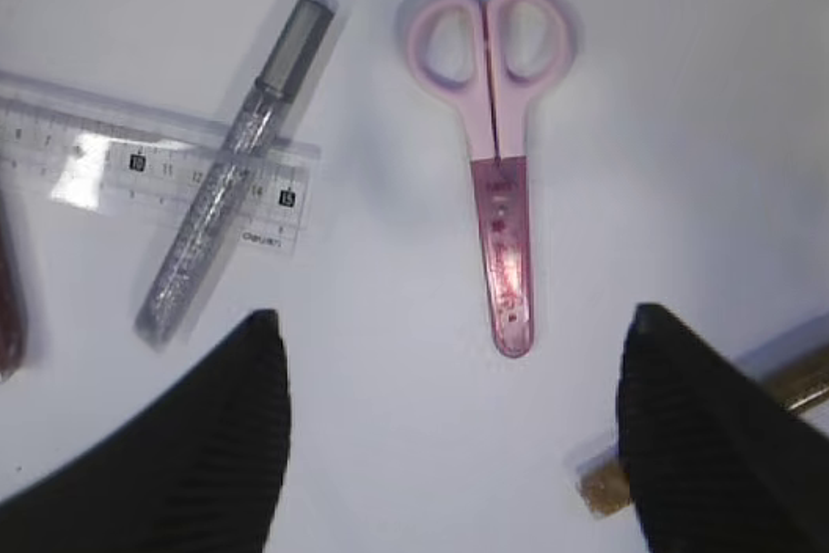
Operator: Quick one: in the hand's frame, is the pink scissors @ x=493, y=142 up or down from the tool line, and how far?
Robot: 2.5 centimeters down.
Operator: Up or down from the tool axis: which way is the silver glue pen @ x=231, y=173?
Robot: Down.
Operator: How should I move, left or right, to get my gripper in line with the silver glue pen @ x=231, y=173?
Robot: Left.
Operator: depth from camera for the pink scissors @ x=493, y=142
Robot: Roughly 25.4 centimeters.
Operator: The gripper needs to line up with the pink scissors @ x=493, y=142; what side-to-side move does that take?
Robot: 1.7 centimeters to the right.
